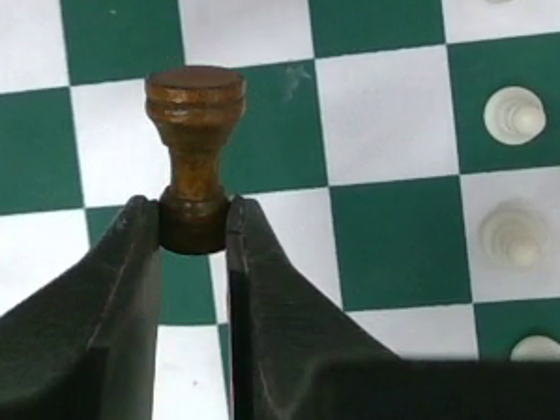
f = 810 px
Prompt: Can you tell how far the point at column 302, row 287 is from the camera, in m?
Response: 0.102

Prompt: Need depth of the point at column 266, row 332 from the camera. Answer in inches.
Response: 3.4

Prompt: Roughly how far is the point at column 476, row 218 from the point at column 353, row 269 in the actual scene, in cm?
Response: 3.8

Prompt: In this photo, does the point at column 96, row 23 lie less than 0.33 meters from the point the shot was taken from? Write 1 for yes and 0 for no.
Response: 1

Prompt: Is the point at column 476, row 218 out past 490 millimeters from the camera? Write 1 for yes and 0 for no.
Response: 0

